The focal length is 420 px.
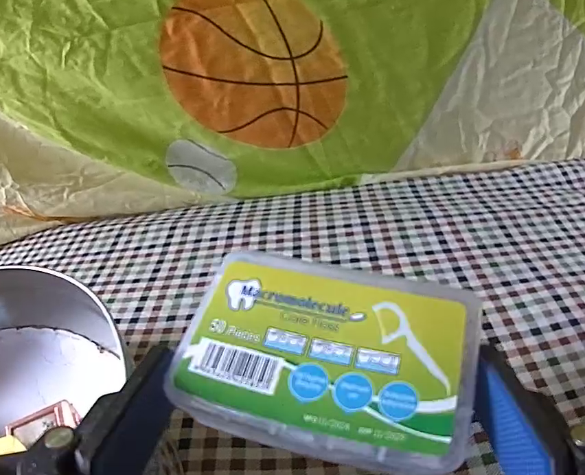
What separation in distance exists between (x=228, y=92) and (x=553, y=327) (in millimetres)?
303

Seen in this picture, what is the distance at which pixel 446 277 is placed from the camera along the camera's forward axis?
269mm

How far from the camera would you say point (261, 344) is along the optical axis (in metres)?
0.10

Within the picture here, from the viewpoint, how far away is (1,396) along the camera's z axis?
0.649 feet

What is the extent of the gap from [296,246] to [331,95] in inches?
5.36

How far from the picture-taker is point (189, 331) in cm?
11.0

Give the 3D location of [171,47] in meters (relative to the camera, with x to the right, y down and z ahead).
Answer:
(-0.102, -0.156, 0.312)

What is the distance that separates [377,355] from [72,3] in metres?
0.36

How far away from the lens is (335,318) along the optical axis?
107 mm

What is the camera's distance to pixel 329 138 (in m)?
0.38

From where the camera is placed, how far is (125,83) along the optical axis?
32.5 centimetres

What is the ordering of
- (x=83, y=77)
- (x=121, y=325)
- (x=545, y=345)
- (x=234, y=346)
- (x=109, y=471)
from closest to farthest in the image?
(x=109, y=471) → (x=234, y=346) → (x=545, y=345) → (x=121, y=325) → (x=83, y=77)

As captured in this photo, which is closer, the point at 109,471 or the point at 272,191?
the point at 109,471

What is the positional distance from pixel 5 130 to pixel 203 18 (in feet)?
0.76

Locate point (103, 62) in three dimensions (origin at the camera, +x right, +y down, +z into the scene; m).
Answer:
(-0.163, -0.148, 0.310)

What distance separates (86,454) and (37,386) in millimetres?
182

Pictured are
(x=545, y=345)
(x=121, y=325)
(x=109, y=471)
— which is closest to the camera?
(x=109, y=471)

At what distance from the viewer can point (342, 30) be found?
32.0cm

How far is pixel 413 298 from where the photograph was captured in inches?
4.29

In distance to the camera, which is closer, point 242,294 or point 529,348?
point 242,294

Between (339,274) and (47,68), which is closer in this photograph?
(339,274)

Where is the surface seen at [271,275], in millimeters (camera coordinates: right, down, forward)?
(-6, 11, 119)

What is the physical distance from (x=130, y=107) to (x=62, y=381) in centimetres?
23.8
